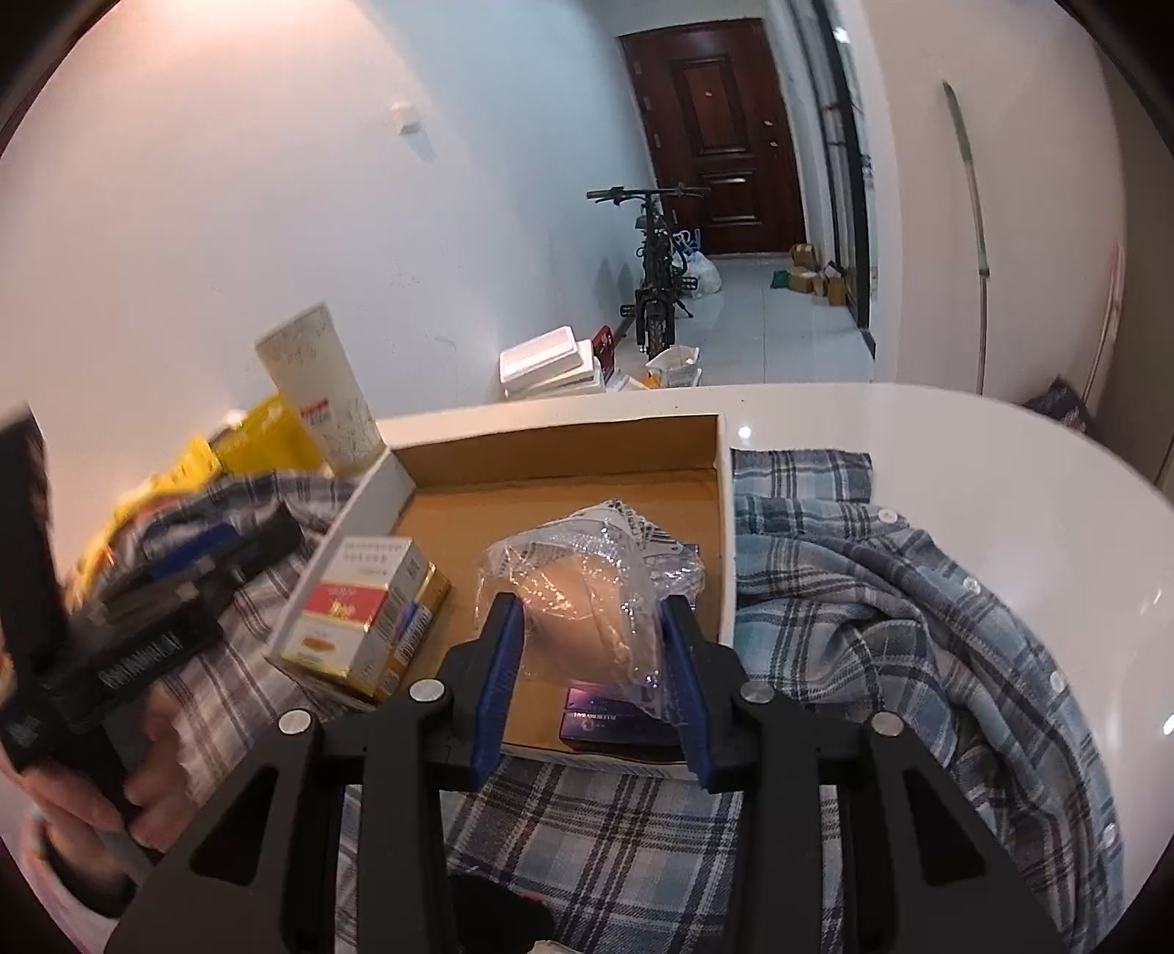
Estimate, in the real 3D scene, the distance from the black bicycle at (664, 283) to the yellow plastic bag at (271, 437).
roughly 220.9 centimeters

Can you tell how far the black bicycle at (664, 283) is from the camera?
roughly 218.6 centimeters

